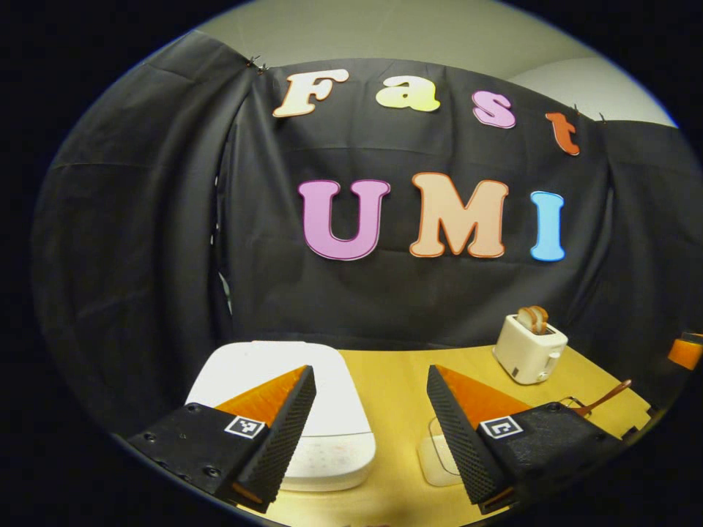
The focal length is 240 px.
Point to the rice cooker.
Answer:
(331,412)

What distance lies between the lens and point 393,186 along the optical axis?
683 millimetres

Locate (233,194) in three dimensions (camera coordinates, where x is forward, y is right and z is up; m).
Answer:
(0.688, -0.400, 0.263)

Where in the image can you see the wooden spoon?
(611, 394)

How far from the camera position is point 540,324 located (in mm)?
435

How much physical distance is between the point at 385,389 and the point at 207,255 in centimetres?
69.3

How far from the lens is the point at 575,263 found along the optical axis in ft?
1.799

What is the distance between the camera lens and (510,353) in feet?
1.628

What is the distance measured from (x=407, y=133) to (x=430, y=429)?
3.023 ft

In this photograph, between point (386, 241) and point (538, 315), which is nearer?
point (538, 315)

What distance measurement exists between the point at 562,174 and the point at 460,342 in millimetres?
844

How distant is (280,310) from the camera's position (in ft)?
2.521

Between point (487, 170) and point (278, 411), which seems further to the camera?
point (487, 170)

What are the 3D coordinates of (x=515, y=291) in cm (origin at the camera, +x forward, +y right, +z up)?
(68.0, 57.9, -11.3)

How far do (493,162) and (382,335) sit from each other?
0.786 meters

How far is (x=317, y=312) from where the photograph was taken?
76.8 centimetres

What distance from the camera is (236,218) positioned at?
704 millimetres

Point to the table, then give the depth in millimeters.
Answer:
(403,380), 517 millimeters

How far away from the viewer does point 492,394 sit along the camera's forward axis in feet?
0.283

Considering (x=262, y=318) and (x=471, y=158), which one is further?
(x=262, y=318)
